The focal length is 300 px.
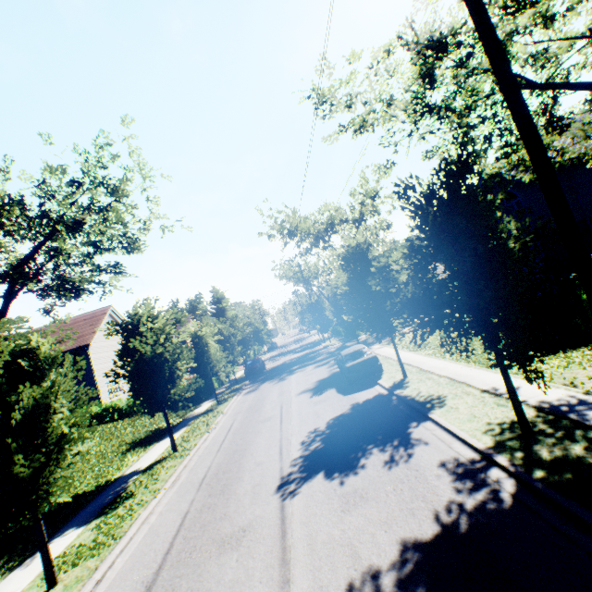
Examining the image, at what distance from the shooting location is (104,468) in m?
14.2

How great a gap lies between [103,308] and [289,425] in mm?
32348

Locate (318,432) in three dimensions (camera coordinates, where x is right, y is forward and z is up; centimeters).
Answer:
(81, 1064, -490)

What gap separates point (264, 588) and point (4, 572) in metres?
8.32

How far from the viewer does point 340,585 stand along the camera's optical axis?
448cm

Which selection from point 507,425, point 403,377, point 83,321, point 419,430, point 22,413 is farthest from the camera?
point 83,321

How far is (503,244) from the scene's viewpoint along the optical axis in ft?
19.0

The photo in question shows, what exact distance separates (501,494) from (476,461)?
113 centimetres

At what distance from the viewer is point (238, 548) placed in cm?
602

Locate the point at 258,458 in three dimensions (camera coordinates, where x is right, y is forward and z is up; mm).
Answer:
(-1277, 10094, -5536)

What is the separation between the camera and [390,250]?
1384 cm

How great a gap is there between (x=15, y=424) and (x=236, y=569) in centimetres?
543

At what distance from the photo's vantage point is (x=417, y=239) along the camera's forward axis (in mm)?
6660

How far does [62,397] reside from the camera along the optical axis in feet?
23.7

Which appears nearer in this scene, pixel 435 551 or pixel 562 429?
pixel 435 551

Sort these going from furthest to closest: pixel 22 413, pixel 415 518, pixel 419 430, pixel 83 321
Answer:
pixel 83 321, pixel 419 430, pixel 22 413, pixel 415 518

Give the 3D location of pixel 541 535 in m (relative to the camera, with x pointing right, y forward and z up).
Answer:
(3.54, 4.27, -3.45)

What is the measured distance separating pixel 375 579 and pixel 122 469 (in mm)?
13429

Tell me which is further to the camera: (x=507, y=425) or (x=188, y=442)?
(x=188, y=442)

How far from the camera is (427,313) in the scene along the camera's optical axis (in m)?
6.59

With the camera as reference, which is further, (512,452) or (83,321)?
(83,321)

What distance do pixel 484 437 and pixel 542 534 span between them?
109 inches

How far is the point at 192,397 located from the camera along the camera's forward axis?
25.7 m
